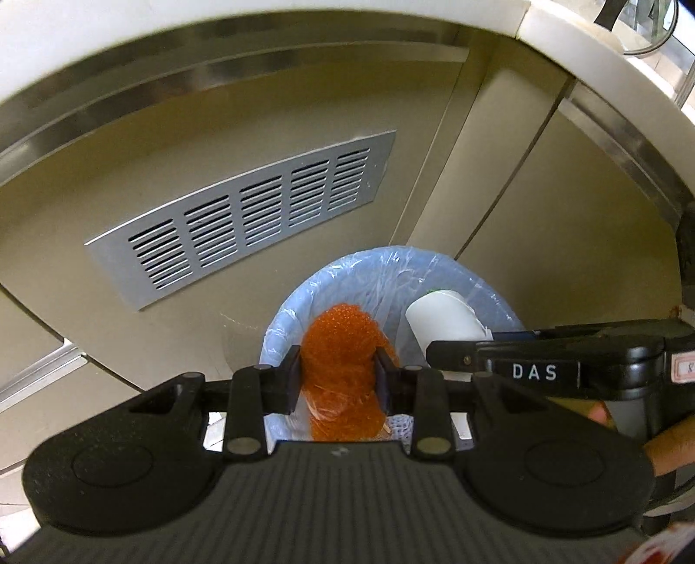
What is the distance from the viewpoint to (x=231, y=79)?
0.401ft

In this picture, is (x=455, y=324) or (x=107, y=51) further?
(x=455, y=324)

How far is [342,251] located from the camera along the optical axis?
35.2cm

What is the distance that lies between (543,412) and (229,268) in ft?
0.777

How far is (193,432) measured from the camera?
6.8 cm

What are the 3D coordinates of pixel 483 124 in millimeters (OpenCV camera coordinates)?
(141, -147, 269)

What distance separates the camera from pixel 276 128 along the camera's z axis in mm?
168

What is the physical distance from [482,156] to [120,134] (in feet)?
1.008

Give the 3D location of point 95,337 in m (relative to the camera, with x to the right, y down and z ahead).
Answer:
(-0.187, 0.048, 0.193)

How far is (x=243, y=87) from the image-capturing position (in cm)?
13.3

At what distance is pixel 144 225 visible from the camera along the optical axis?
15.8cm

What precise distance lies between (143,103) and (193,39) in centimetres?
3.5

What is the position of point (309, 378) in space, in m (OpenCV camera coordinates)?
(-0.013, 0.046, 0.138)

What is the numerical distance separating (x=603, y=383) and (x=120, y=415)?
15.3cm

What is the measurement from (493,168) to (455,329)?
0.591 feet

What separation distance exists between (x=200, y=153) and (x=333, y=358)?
0.122m

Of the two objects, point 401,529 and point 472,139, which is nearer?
point 401,529

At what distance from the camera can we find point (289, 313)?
0.259 meters

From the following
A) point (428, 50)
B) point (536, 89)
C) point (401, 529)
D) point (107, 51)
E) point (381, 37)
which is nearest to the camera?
point (401, 529)

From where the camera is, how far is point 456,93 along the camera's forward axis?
23.6 cm

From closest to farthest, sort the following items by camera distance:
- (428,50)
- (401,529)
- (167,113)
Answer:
(401,529)
(167,113)
(428,50)

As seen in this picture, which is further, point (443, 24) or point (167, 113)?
point (443, 24)

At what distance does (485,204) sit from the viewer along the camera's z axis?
12.32 inches
